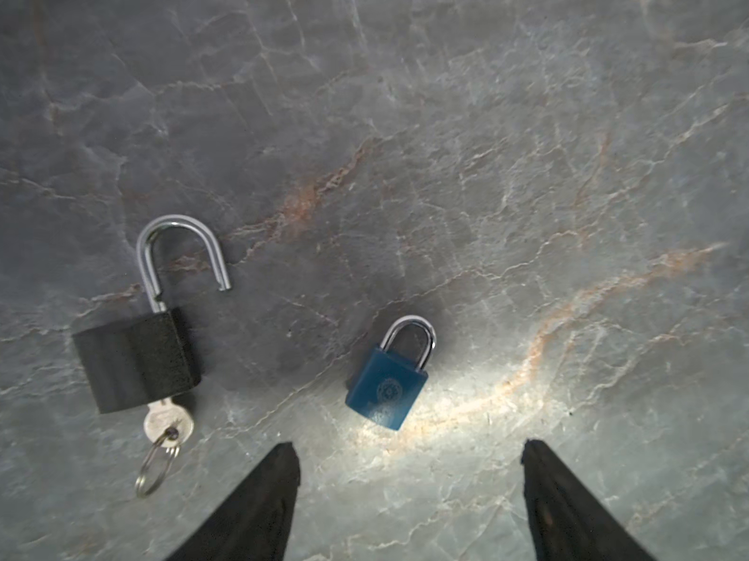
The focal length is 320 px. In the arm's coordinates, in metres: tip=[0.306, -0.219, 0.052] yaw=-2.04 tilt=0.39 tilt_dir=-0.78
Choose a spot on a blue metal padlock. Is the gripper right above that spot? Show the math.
Blue metal padlock: at (384, 392)
Spot straight below the gripper: (391, 412)
Offset right in the image ≈ -0.002 m
Offset up in the image ≈ 0.009 m
Image right, in the arm's axes = (cos(yaw), sin(yaw)) = (cos(-2.04), sin(-2.04)) = (-0.452, -0.892)
Image up, in the arm's axes = (-sin(yaw), cos(yaw)) = (0.892, -0.452)
Move = offset right · image right + offset up · image up = -0.002 · (-0.452, -0.892) + 0.009 · (0.892, -0.452) = (0.009, -0.002) m
Target = tip + move = (0.306, -0.219) + (0.009, -0.002) = (0.315, -0.221) m
Length of the move = √(0.009² + (-0.002)²) = 0.009 m
Lined up (within 0.02 m)? 0.009 < 0.02, so yes
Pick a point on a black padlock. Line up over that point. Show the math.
Black padlock: at (137, 359)
Spot straight below the gripper: (391, 412)
Offset right in the image ≈ -0.087 m
Offset up in the image ≈ 0.024 m
Image right, in the arm's axes = (cos(yaw), sin(yaw)) = (cos(-2.04), sin(-2.04)) = (-0.452, -0.892)
Image up, in the arm's axes = (-sin(yaw), cos(yaw)) = (0.892, -0.452)
Move = offset right · image right + offset up · image up = -0.087 · (-0.452, -0.892) + 0.024 · (0.892, -0.452) = (0.061, 0.067) m
Target = tip + move = (0.306, -0.219) + (0.061, 0.067) = (0.367, -0.152) m
Length of the move = √(0.061² + 0.067²) = 0.091 m
Already lined up (within 0.02 m)? 0.091 ≥ 0.02, so no
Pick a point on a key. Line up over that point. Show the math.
Key: at (165, 416)
Spot straight below the gripper: (391, 412)
Offset right in the image ≈ -0.084 m
Offset up in the image ≈ 0.001 m
Image right, in the arm's axes = (cos(yaw), sin(yaw)) = (cos(-2.04), sin(-2.04)) = (-0.452, -0.892)
Image up, in the arm's axes = (-sin(yaw), cos(yaw)) = (0.892, -0.452)
Move = offset right · image right + offset up · image up = -0.084 · (-0.452, -0.892) + 0.001 · (0.892, -0.452) = (0.039, 0.074) m
Target = tip + move = (0.306, -0.219) + (0.039, 0.074) = (0.345, -0.145) m
Length of the move = √(0.039² + 0.074²) = 0.084 m
Already lined up (within 0.02 m)? 0.084 ≥ 0.02, so no
